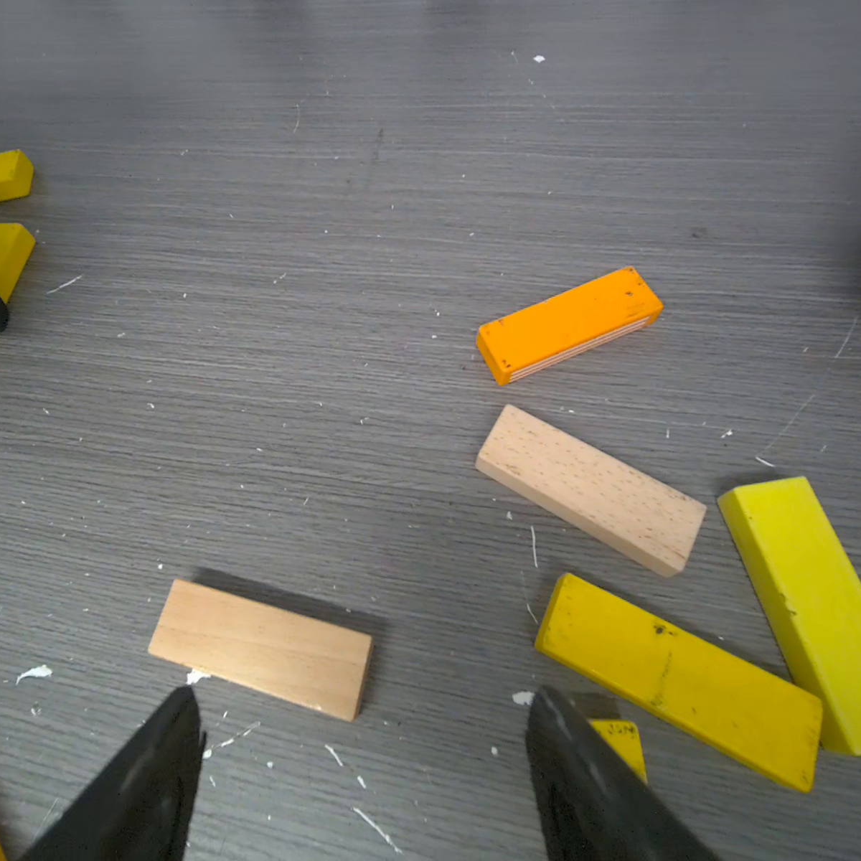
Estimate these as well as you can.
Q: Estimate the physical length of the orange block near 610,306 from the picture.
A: Roughly 3.5 inches.
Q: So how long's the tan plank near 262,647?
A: Maybe 3.5 inches.
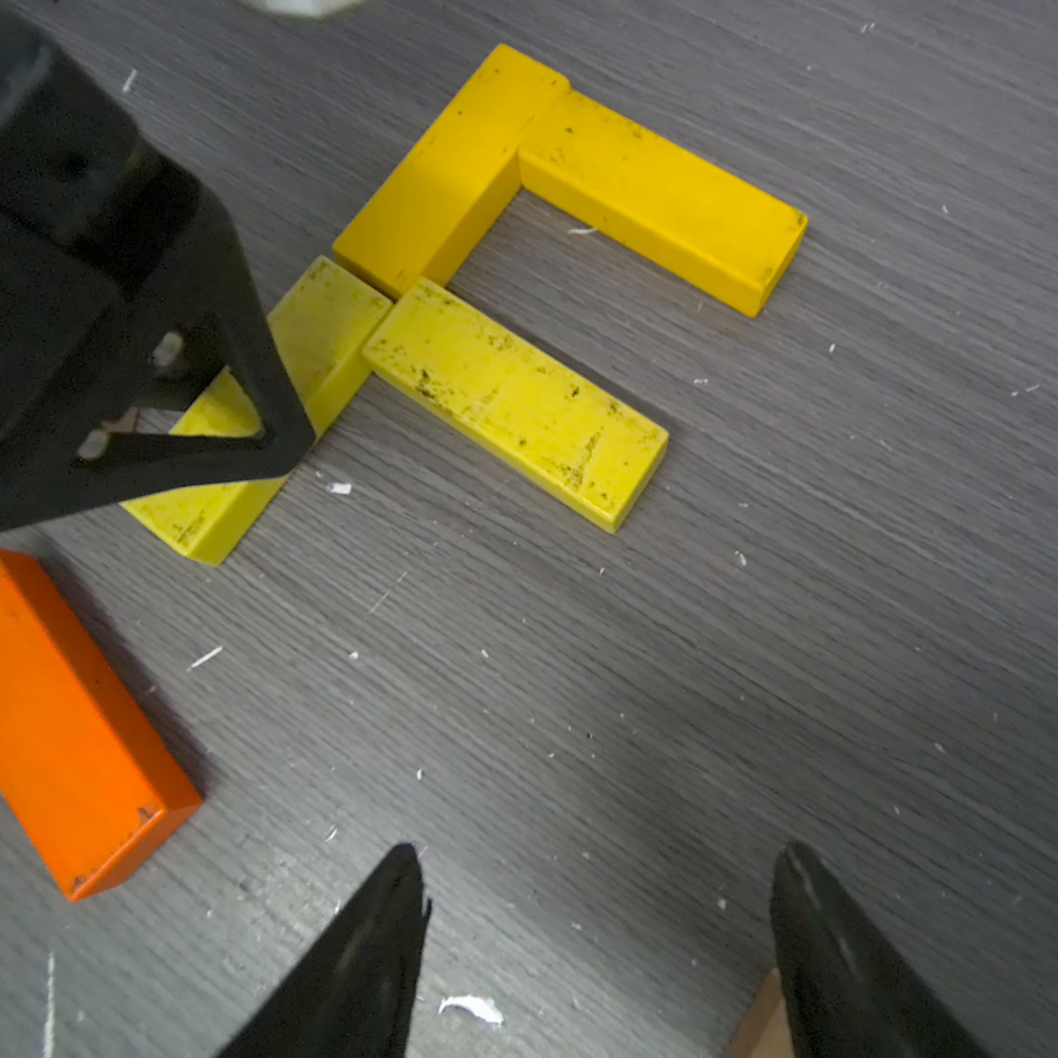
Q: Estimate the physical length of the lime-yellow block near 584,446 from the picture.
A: Roughly 3.6 inches.
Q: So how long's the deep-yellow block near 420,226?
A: Maybe 3.6 inches.
